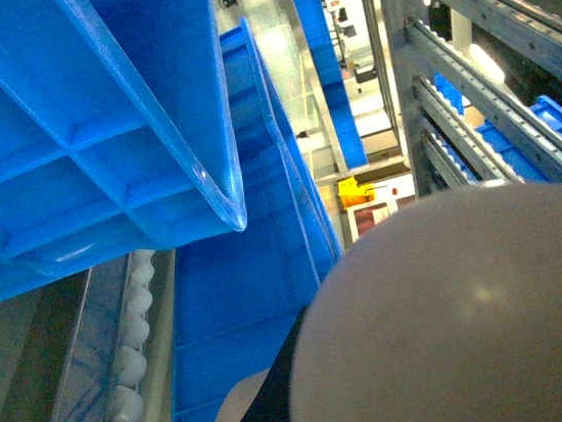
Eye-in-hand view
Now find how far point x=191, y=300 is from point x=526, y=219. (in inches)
15.8 inches.

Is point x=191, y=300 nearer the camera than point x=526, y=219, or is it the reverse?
Point x=526, y=219.

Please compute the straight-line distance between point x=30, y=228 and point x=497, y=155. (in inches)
30.2 inches.

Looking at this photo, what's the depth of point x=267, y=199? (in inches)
20.4 inches.

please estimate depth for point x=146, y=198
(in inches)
5.5 inches.

